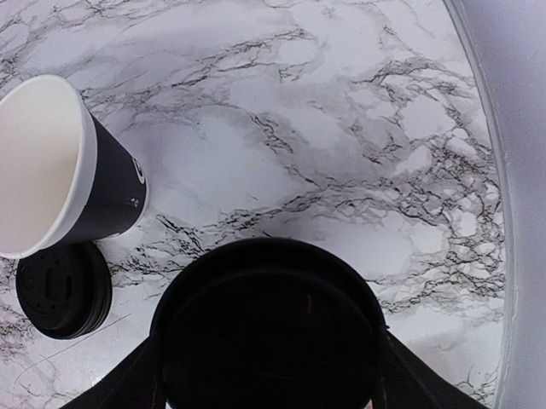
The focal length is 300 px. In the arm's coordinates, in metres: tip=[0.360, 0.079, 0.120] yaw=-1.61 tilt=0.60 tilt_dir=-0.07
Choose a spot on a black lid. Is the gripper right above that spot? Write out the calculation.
Black lid: pixel (63, 283)
Going straight down, the gripper lands at: (269, 351)
Gap right in the picture: about -0.145 m
Gap up in the picture: about 0.006 m
Picture right, in the arm's axes = (cos(yaw), sin(yaw)) = (cos(-1.61), sin(-1.61)) = (-0.039, -0.999)
Picture up, in the arm's axes = (-sin(yaw), cos(yaw)) = (0.999, -0.039)
Move = gap right * picture right + gap up * picture up = -0.145 * (-0.039, -0.999) + 0.006 * (0.999, -0.039) = (0.012, 0.145) m
New position = tip + move = (0.360, 0.079) + (0.012, 0.145) = (0.372, 0.224) m
Length of the move = sqrt(0.012^2 + 0.145^2) = 0.145 m
Lined up (within 0.02 m)? 0.145 >= 0.02, so no
